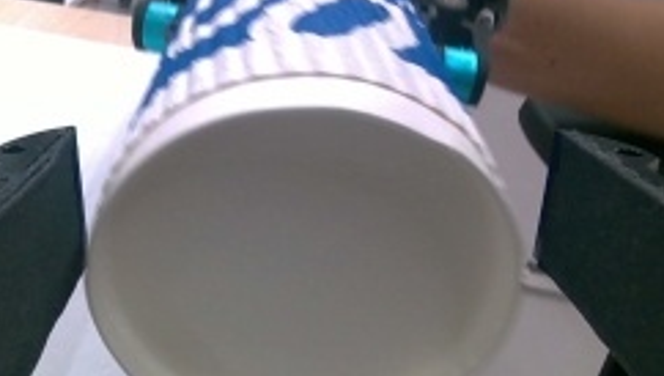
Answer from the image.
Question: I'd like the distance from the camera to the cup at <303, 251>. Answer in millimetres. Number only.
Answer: 81

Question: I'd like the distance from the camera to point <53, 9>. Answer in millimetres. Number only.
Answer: 504

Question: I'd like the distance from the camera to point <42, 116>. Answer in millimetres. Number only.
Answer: 351

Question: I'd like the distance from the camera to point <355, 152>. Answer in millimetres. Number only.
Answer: 74

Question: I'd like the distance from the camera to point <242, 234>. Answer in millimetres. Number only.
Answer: 79

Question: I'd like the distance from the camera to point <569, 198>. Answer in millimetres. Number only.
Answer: 104

